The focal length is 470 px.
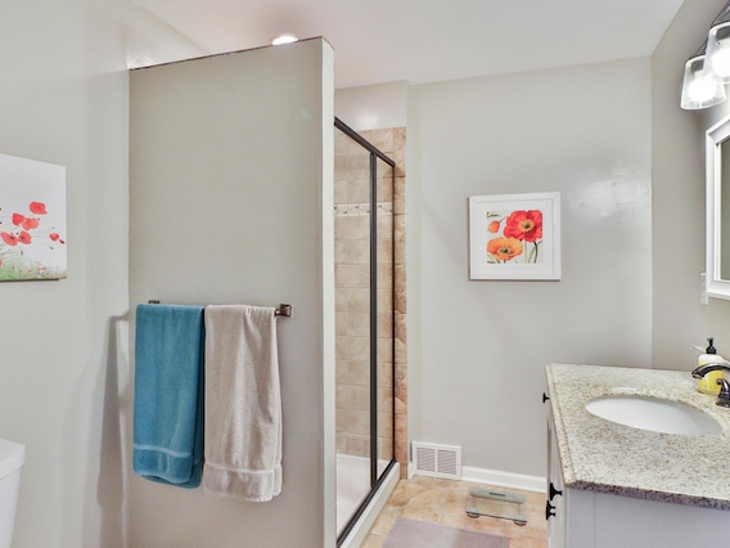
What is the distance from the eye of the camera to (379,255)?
2806mm

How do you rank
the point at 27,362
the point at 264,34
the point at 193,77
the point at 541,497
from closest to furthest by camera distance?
the point at 27,362, the point at 193,77, the point at 264,34, the point at 541,497

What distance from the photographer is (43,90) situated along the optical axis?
1.52 m

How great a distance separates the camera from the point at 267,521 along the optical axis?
174 cm

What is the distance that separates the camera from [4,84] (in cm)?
140

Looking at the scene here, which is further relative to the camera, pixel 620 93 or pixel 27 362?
pixel 620 93

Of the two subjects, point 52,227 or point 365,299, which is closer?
point 52,227

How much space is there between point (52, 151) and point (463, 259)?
217 centimetres

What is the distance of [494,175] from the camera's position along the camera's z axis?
112 inches

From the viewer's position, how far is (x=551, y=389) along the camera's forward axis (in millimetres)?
1764

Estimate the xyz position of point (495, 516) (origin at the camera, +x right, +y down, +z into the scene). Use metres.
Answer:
(0.69, 1.28, 2.53)

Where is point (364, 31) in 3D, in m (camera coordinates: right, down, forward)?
(0.00, -1.17, 2.29)

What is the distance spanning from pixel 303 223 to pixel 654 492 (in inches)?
48.9

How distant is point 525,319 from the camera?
111 inches

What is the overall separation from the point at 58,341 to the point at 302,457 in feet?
3.10

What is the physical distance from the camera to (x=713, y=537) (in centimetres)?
98

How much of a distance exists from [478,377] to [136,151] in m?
2.23

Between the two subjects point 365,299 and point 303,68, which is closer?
point 303,68

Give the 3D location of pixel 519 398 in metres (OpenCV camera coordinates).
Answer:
(0.92, 0.74, 2.84)

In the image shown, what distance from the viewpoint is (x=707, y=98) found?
1786 mm

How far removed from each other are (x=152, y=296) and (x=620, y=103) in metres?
2.61

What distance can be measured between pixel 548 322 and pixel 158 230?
84.9 inches

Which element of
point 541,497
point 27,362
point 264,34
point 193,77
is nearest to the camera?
point 27,362
